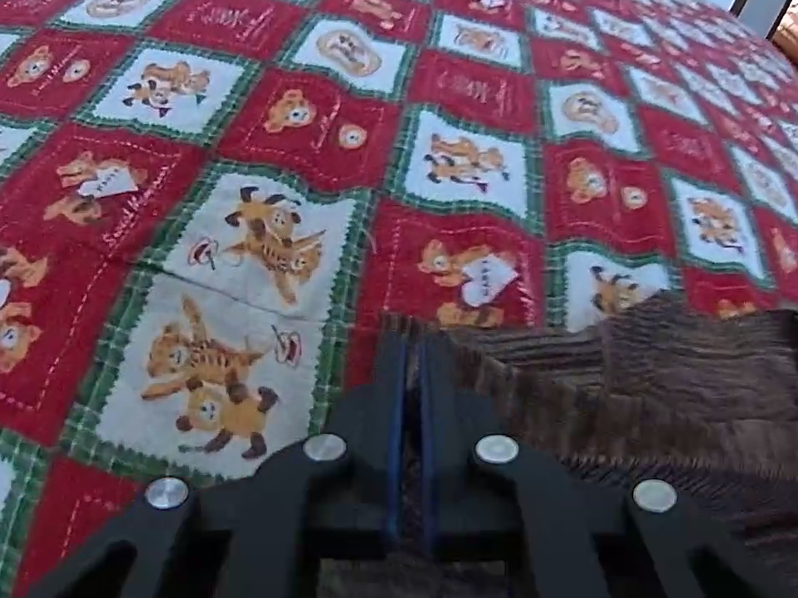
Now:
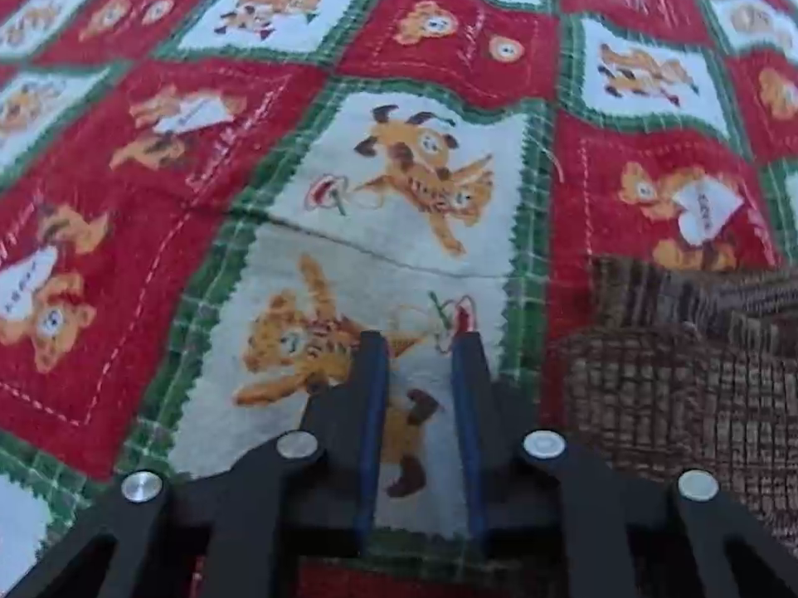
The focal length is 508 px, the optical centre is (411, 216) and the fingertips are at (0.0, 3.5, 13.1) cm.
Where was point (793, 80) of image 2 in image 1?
[601, 168]
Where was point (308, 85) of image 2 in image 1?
[193, 164]
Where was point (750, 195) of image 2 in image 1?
[527, 269]
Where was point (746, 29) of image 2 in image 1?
[574, 117]
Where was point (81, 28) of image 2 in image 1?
[10, 75]
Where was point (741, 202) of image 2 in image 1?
[515, 276]
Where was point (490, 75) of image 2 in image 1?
[334, 161]
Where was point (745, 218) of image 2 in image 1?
[515, 288]
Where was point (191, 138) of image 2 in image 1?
[106, 202]
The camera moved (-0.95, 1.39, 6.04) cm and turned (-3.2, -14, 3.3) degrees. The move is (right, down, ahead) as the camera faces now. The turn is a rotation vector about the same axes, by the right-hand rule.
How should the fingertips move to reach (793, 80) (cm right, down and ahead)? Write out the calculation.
In image 1: (601, 168)
Lens distortion: too large to triangulate
Estimated depth ≈ 20.0 cm
Right of the camera ≈ 19.7 cm
Down from the camera ≈ -7.0 cm
Offset = (right, down, depth) − fingertips = (19.7, -7.0, 20.0) − (0.0, 3.5, 13.1) = (19.7, -10.5, 6.9) cm
Is that point where the fingertips would close? no
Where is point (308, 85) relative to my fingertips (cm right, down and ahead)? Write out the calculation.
In image 1: (193, 164)
Lens distortion: small
Corrected for the turn = (193, 164) rotated by (3.2, 14, -3.3) degrees = (324, 148)
Disparity in y = 148 − 85 = 63 px
Pixels from centre = 148 − 216 = -68 px
Depth = (focal length × move down − pixels from centre × move ahead) ÷ disparity = (508 × 1.39 − (-68) × 6.04) ÷ 63 = (706.12 − (-410.72)) ÷ 63 = 1116.84 ÷ 63 = 17.7 cm
Right of the camera ≈ -3.8 cm
Down from the camera ≈ -4.8 cm
Offset = (right, down, depth) − fingertips = (-3.8, -4.8, 17.7) − (0.0, 3.5, 13.1) = (-3.8, -8.3, 4.6) cm
Is that point where the fingertips would close? no
